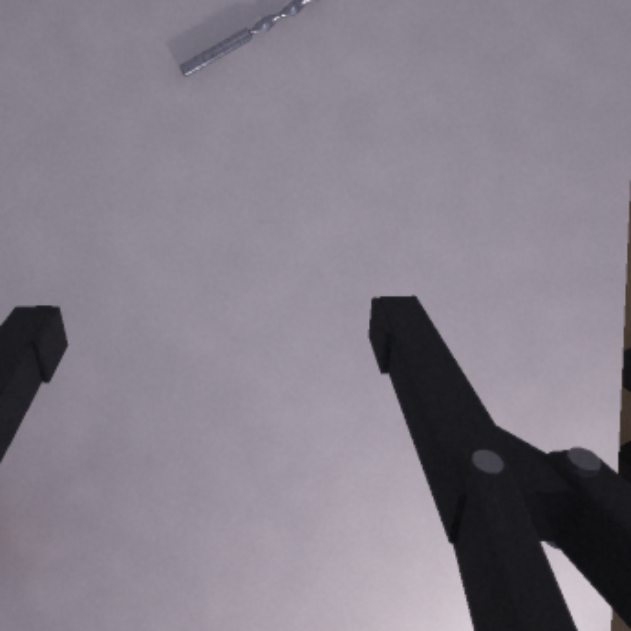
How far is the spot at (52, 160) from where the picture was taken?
20.3 cm
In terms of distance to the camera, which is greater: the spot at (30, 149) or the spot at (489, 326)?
The spot at (489, 326)
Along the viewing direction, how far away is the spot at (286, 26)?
21.4 cm
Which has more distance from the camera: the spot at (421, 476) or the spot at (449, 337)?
The spot at (421, 476)
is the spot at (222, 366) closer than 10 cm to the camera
No
